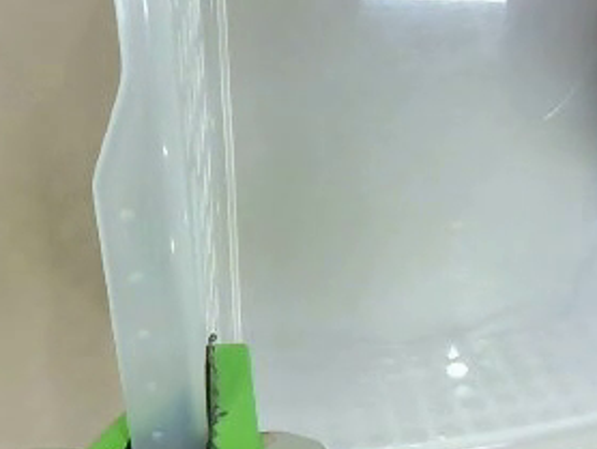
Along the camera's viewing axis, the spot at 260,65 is 18.0 centimeters out.
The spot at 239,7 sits 17.2 centimeters from the camera.
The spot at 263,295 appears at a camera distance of 21.7 centimeters.
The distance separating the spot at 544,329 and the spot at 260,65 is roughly 11.4 centimeters.
